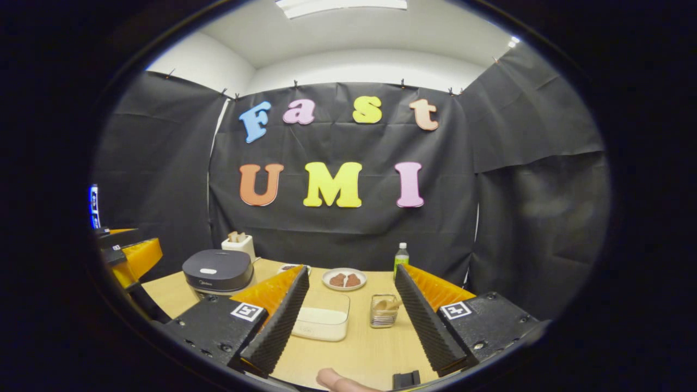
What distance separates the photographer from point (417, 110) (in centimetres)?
100.6

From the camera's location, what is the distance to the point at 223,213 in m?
0.958

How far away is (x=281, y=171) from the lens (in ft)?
3.391

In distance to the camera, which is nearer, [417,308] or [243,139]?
[417,308]

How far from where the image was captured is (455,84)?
0.961 m

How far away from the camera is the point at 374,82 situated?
102.1 centimetres

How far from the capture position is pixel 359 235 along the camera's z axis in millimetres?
1040

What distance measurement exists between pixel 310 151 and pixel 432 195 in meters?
0.830

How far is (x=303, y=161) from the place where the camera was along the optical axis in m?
1.045

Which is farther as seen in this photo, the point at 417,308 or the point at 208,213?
the point at 208,213

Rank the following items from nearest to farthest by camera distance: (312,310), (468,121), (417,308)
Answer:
1. (417,308)
2. (312,310)
3. (468,121)

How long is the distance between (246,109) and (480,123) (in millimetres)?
1668

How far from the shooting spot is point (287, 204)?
3.364 ft

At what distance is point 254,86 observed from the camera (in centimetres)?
99.2

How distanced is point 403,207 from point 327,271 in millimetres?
608

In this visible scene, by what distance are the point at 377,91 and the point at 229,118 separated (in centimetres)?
115.6

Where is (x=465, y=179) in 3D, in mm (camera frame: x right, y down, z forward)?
(760, -147, 952)

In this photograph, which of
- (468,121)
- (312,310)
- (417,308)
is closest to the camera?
(417,308)

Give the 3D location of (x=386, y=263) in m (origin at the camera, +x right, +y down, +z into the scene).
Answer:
(0.241, 0.465, 1.029)

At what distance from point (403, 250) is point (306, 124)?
102.5 centimetres

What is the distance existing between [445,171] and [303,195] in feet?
3.023

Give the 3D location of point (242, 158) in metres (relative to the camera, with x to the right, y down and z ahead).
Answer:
(-0.733, -0.320, 1.005)
